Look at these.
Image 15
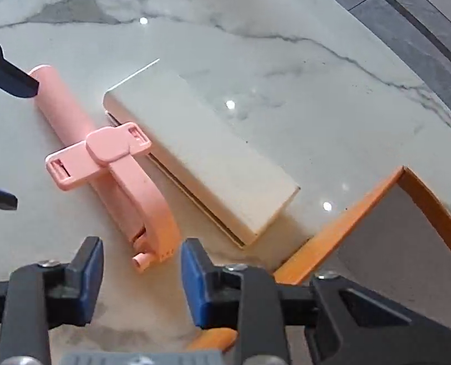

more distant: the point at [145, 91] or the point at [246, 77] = The point at [246, 77].
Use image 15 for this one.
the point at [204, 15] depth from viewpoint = 15.8in.
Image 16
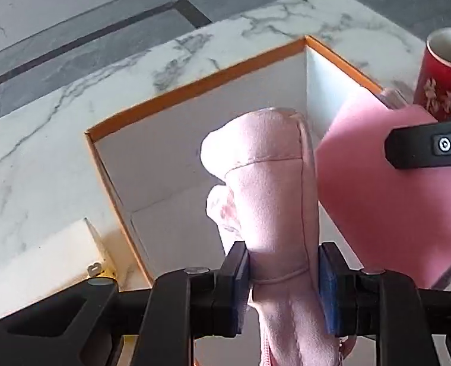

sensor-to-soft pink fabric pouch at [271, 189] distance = 4.8in.
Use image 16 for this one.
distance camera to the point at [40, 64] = 53.2in.
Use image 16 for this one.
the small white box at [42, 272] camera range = 13.7in.
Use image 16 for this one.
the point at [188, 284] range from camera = 3.8in.
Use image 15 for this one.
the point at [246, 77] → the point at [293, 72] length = 2.1in.
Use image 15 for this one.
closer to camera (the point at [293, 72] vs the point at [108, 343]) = The point at [108, 343].
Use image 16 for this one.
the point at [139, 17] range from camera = 55.0in.
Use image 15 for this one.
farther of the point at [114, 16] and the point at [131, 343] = The point at [114, 16].
